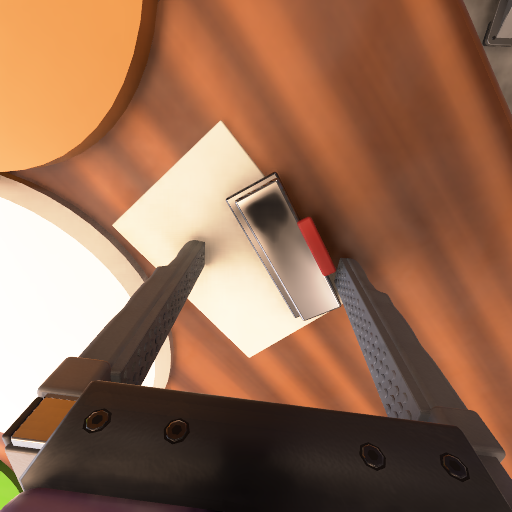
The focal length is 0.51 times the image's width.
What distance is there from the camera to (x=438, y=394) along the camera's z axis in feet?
0.254

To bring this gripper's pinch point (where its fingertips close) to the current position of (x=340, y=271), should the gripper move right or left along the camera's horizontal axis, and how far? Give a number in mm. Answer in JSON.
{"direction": "right", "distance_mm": 40}

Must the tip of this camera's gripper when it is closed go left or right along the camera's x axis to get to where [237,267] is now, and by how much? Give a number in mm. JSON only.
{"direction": "left", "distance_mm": 21}

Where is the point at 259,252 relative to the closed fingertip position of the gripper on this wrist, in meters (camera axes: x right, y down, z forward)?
(-0.007, -0.006, -0.006)

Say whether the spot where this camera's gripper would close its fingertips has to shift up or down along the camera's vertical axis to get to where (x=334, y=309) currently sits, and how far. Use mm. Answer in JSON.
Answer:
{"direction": "down", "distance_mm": 29}

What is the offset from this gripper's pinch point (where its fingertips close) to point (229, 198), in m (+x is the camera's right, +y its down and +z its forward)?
(-0.024, -0.035, -0.018)

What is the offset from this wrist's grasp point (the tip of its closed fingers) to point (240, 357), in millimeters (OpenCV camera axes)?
(-21, 72, 36)

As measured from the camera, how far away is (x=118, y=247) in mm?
168

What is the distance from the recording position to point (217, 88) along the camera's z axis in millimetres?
133

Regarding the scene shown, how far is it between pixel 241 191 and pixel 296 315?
87mm

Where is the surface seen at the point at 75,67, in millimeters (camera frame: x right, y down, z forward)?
(-79, -82, 119)

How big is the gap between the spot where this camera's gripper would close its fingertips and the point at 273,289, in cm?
2.0

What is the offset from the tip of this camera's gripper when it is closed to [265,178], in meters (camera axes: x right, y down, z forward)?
(-0.004, -0.045, -0.023)

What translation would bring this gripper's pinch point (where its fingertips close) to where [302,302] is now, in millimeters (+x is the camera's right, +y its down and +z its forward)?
(19, 24, -4)

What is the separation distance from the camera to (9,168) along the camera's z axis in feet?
0.464

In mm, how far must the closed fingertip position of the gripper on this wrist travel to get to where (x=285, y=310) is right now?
37

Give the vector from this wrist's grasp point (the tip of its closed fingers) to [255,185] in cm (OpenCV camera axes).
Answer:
(-0.9, -4.1, -2.2)

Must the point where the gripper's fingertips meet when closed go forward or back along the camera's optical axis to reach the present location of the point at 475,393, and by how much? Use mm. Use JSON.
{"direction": "forward", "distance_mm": 35}
